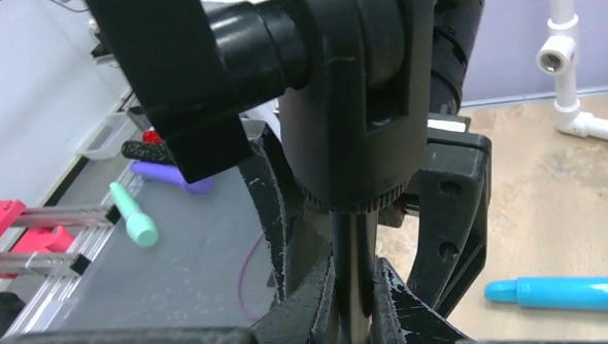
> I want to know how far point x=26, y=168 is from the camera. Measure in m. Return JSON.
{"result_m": 2.61}
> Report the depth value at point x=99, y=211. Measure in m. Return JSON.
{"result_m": 0.89}
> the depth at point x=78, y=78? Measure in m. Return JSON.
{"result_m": 2.89}
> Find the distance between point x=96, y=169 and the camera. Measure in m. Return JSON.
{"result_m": 2.79}
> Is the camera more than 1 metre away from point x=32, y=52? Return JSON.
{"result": true}
